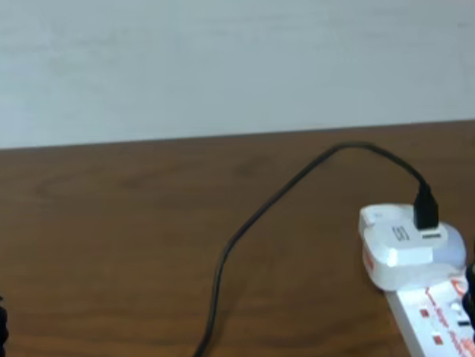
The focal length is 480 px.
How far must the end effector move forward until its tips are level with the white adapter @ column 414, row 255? The white adapter @ column 414, row 255: 19.6 centimetres.
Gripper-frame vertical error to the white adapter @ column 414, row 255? It's 15.0 centimetres down in the gripper's frame.
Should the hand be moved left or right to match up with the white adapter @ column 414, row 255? Right.
